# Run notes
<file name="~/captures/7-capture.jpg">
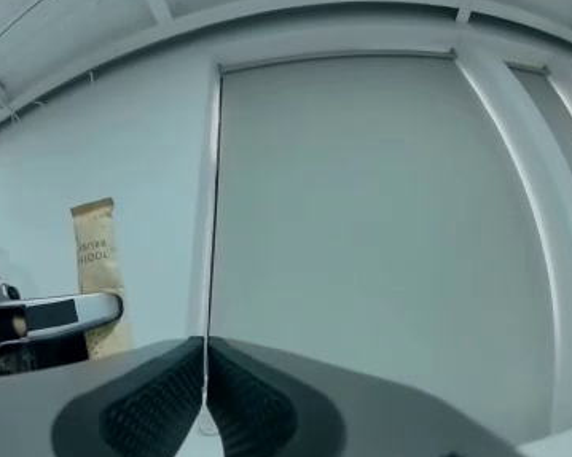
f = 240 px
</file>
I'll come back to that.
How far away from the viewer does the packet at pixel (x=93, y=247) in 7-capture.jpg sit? About 164mm.
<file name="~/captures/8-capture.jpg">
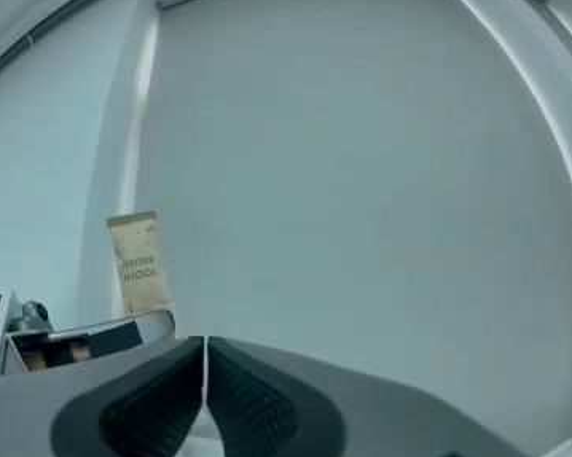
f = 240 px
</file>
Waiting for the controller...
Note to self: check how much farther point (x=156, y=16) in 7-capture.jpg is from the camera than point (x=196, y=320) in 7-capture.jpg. Just about 179mm.
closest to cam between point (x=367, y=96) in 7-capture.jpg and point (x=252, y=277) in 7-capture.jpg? Point (x=252, y=277) in 7-capture.jpg, I think.
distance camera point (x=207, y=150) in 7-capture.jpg Its depth is about 981mm.
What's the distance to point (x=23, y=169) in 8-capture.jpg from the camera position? That's 478mm.
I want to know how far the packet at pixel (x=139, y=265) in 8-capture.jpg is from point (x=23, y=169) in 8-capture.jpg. Roughly 833mm in a straight line.
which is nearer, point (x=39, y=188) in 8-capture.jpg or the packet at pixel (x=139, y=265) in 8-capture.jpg I'd say the packet at pixel (x=139, y=265) in 8-capture.jpg.
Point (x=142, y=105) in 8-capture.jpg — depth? Looks like 691mm.
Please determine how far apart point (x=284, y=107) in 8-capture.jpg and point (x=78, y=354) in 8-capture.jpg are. It's about 741mm.
